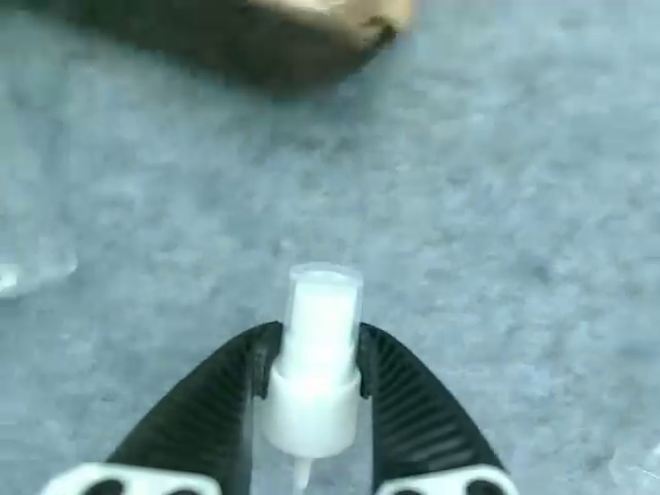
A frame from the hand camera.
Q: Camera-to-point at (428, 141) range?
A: Roughly 13.8 centimetres
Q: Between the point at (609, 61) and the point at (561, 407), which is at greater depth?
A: The point at (561, 407)
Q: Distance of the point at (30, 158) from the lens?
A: Roughly 14.0 centimetres
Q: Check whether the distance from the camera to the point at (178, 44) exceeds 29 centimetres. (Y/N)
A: N
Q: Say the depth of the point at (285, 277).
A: Roughly 14.9 centimetres
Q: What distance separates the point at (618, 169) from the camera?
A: Roughly 14.0 centimetres
